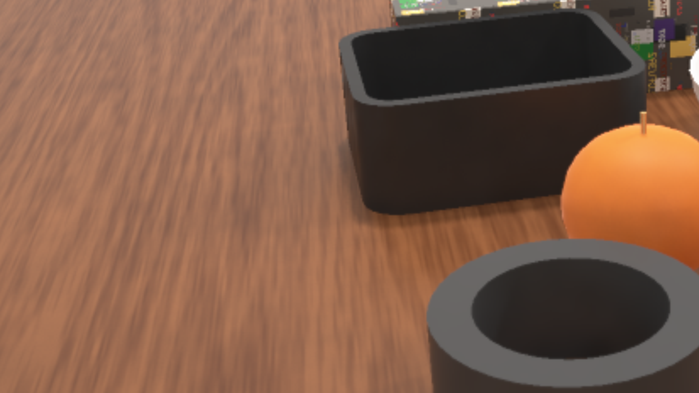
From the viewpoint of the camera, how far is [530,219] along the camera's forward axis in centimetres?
65.9

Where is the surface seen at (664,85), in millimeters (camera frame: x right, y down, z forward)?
(202, -71, 802)

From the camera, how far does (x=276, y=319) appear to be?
23.38 inches

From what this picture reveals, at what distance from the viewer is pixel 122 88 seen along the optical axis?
90.6 centimetres

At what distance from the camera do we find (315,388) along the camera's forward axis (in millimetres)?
538

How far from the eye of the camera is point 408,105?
65.3 cm

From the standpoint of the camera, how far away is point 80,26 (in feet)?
3.465

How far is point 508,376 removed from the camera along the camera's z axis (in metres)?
0.444

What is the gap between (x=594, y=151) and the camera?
56.8cm

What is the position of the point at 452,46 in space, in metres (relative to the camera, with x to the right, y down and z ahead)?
(0.063, -0.092, 0.775)
